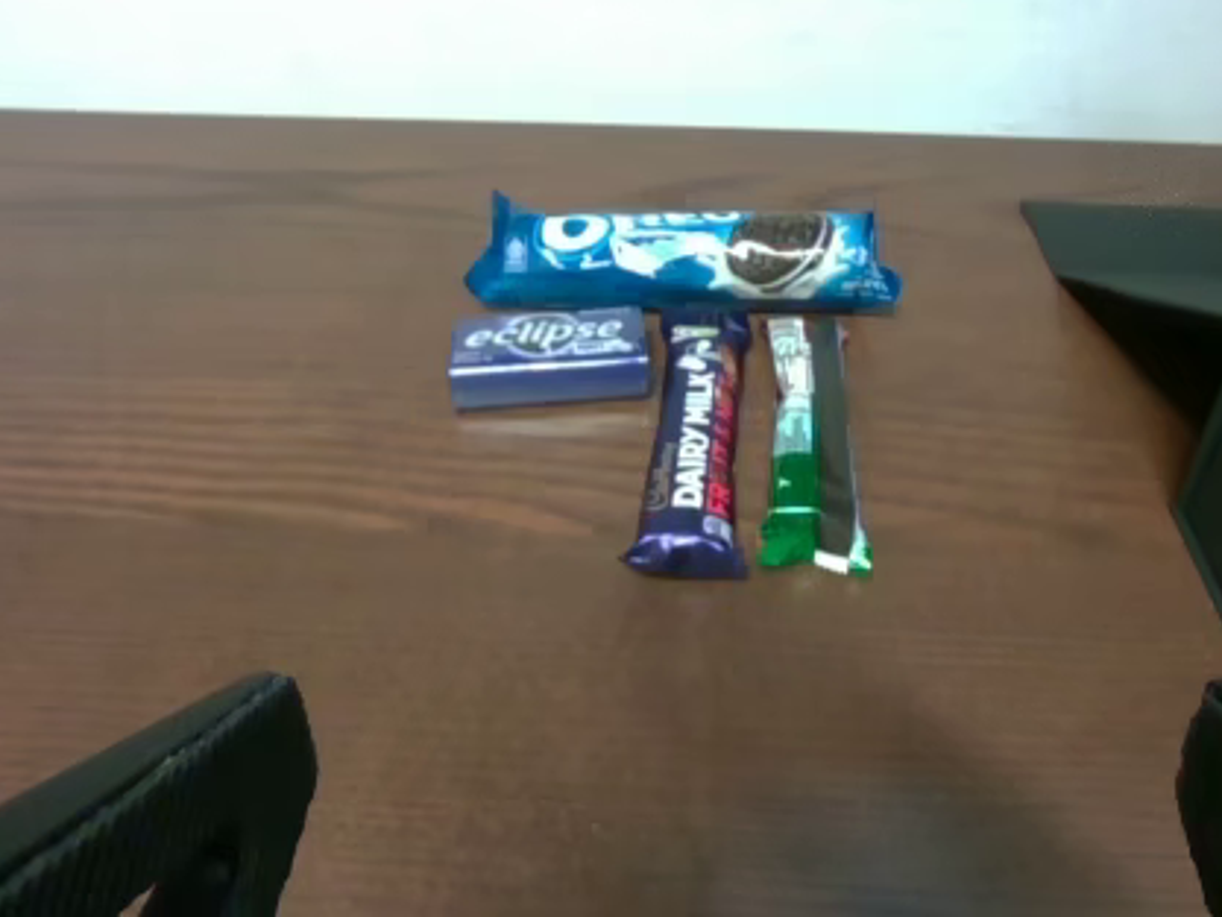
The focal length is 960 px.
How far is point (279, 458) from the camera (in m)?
0.36
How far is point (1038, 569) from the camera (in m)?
0.33
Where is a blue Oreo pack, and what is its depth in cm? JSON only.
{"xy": [737, 259], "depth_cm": 41.0}
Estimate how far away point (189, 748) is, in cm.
7.6
